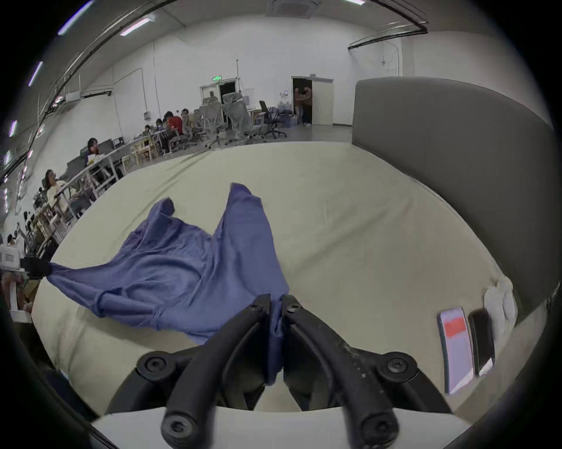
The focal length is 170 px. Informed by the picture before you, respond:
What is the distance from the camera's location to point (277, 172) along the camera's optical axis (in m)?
0.651

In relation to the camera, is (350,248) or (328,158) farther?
(328,158)

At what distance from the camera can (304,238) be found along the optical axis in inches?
14.12

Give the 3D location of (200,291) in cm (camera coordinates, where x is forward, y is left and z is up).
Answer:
(20.5, 11.2, -9.3)

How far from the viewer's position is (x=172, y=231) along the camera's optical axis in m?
0.286

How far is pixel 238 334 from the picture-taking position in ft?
0.208

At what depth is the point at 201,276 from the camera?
22.6 cm

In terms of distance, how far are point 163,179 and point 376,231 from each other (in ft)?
3.220

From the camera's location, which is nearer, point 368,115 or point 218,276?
point 218,276

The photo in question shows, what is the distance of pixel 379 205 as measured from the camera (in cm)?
44.3

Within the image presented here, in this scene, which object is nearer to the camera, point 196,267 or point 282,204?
point 196,267

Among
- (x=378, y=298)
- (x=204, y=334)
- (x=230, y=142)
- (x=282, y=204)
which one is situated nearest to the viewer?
(x=204, y=334)

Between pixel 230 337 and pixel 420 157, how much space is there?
873mm

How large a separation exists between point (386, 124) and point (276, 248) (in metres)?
0.923

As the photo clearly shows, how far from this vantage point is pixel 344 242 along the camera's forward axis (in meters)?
0.342

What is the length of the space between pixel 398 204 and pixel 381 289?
33.5 cm

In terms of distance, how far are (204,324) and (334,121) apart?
6.985 meters

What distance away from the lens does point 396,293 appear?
0.773 feet

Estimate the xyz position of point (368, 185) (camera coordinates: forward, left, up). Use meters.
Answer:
(0.543, -0.318, 0.143)

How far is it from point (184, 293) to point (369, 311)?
287 mm

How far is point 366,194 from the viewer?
493 mm

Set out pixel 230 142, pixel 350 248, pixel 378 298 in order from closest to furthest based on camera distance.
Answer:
pixel 378 298, pixel 350 248, pixel 230 142

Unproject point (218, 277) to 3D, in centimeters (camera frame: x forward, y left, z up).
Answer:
(22.1, 8.9, -7.6)
